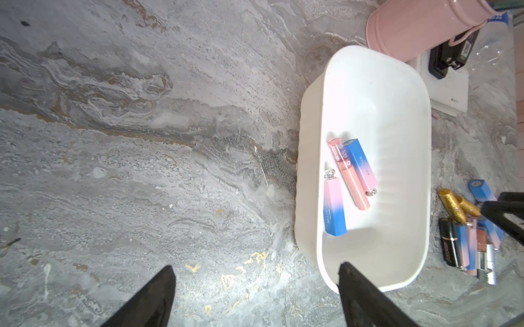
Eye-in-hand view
- For the next grasp on the peach gloss tube at 346,168, shift left or shift right?
- Right
- How far ahead, along the approach direction, is the peach gloss tube at 346,168 from the gripper fingers?
- 6.2 inches
